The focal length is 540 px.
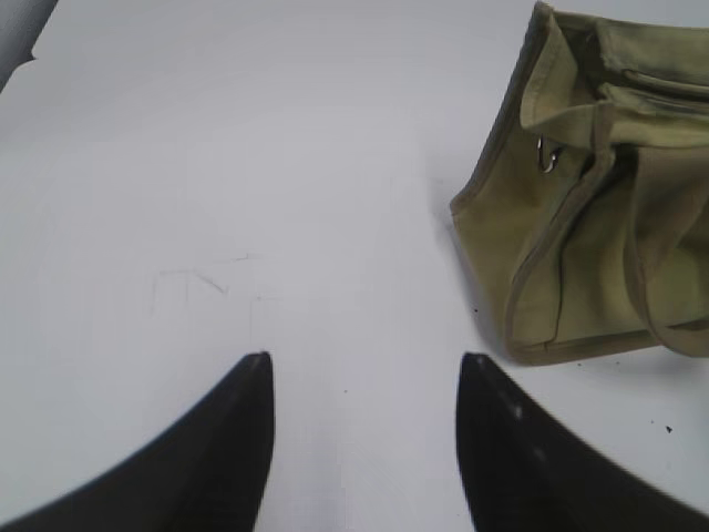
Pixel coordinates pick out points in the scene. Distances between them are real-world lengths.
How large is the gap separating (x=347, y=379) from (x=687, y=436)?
0.229 m

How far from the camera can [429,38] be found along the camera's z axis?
0.717 metres

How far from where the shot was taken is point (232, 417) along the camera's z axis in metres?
0.088

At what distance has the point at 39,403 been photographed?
0.371 meters

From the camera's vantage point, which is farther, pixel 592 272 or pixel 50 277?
pixel 50 277

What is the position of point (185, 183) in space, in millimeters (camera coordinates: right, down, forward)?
(-161, -62, 521)

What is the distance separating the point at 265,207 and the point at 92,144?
0.668 ft

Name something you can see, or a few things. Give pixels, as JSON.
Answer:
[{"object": "small metal ring", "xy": [546, 154]}]

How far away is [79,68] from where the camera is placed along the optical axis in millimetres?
655

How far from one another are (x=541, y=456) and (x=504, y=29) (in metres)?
0.751

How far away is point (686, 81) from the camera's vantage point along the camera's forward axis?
29.4cm

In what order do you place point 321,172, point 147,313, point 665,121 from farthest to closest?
point 321,172 > point 147,313 > point 665,121

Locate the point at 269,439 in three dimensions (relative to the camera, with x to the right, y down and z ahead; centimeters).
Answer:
(-1.8, 4.0, 11.4)

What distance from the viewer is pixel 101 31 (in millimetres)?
715

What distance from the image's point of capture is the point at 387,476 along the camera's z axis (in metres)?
0.343

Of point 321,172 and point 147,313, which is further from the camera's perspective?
point 321,172

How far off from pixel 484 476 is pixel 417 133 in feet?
1.673

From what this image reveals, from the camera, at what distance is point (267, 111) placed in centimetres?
60.2
